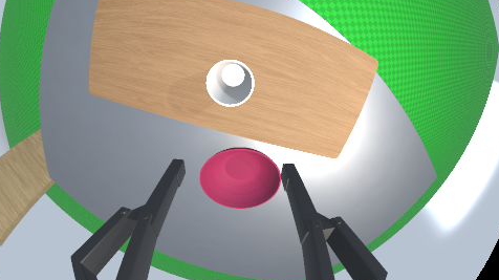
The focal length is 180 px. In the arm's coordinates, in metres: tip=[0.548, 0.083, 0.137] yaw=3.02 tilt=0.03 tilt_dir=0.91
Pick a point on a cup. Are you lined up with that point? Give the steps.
Cup: pixel (230, 83)
Spot straight below the gripper: (239, 96)
Error right in the picture ≈ -0.018 m
Error up in the picture ≈ 0.026 m
Picture right, in the arm's axes = (cos(yaw), sin(yaw)) = (cos(3.02), sin(3.02)) = (-0.993, 0.121)
Picture up, in the arm's axes = (-sin(yaw), cos(yaw)) = (-0.121, -0.993)
Move = error right × picture right + error up × picture up = -0.018 × (-0.993, 0.121) + 0.026 × (-0.121, -0.993) = (0.015, -0.028) m
New position = tip + move = (0.548, 0.083) + (0.015, -0.028) = (0.563, 0.055) m
Distance to move = √(0.015² + (-0.028)²) = 0.032 m
Lined up (within 0.02 m)? 0.032 ≥ 0.02, so no
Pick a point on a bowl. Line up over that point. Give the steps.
Bowl: pixel (240, 177)
Spot straight below the gripper: (239, 96)
Error right in the picture ≈ 0.009 m
Error up in the picture ≈ -0.199 m
Picture right, in the arm's axes = (cos(yaw), sin(yaw)) = (cos(3.02), sin(3.02)) = (-0.993, 0.121)
Picture up, in the arm's axes = (-sin(yaw), cos(yaw)) = (-0.121, -0.993)
Move = error right × picture right + error up × picture up = 0.009 × (-0.993, 0.121) + (-0.199) × (-0.121, -0.993) = (0.015, 0.199) m
New position = tip + move = (0.548, 0.083) + (0.015, 0.199) = (0.563, 0.282) m
Distance to move = √(0.015² + 0.199²) = 0.200 m
Already lined up (within 0.02 m)? 0.200 ≥ 0.02, so no
